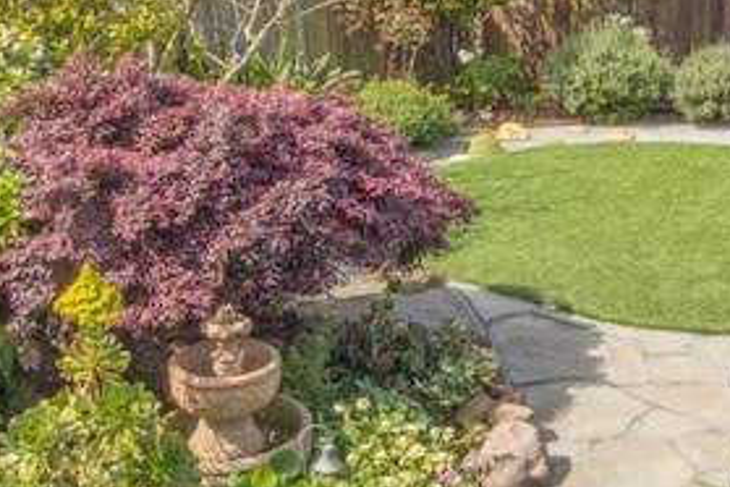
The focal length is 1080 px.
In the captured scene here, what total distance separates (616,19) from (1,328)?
9.74 m

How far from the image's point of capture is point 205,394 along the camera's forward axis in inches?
181

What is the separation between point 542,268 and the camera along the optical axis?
770 cm

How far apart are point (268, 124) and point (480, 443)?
5.87 feet

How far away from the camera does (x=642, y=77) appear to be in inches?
482

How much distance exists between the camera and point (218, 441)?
15.7ft

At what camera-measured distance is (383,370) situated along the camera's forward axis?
5.64m

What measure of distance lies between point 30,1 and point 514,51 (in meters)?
7.33

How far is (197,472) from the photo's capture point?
4.37m

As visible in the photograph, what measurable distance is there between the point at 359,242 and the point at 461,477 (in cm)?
114

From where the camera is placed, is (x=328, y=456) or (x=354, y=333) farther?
(x=354, y=333)

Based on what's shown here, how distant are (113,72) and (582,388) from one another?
2940mm

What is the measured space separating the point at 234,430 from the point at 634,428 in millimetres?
1996

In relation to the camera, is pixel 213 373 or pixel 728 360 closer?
pixel 213 373

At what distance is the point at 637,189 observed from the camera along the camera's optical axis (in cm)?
960

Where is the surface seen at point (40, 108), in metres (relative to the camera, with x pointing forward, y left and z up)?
(5.14, 1.47, 0.63)

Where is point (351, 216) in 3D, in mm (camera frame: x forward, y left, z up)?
(4958, 53, 128)

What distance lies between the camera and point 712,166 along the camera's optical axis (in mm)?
10307

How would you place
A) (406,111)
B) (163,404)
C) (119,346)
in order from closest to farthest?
(119,346) → (163,404) → (406,111)

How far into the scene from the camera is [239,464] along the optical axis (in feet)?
15.5

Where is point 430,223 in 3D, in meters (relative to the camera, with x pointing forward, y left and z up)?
(5.25, -0.32, 0.10)

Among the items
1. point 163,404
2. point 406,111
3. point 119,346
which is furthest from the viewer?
point 406,111
